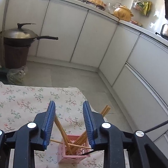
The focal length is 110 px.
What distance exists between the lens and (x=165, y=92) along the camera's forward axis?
666 millimetres

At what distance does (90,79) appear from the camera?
54.24 inches

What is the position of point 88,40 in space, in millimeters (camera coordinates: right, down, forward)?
(58, -493, 1221)

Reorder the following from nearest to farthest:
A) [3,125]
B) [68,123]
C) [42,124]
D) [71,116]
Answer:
[42,124], [3,125], [68,123], [71,116]

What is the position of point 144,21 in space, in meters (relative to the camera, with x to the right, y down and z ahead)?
(0.981, -0.948, 1.379)

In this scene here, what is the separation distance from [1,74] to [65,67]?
2.613 feet

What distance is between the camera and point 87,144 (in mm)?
306

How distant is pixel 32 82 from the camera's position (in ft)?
3.13

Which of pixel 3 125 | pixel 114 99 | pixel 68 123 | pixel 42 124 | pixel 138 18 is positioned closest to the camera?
pixel 42 124

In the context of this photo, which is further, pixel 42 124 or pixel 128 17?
pixel 128 17

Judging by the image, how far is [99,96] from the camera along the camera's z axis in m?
1.18

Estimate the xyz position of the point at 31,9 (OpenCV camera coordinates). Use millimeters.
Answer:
(-478, -706, 805)

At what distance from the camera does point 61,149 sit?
0.927ft

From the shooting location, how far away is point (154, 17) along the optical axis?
1204mm

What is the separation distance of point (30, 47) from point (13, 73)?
0.48 m

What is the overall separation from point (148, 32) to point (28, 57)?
1.25 meters

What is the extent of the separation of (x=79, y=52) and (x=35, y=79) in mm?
601

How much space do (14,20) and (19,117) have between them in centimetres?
95.9

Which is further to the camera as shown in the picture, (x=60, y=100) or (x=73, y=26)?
(x=73, y=26)

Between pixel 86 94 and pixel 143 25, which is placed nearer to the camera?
pixel 86 94

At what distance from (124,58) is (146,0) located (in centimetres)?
124.4

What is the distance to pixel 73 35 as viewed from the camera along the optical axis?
1.13m

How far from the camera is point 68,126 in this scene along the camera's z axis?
44.5 centimetres
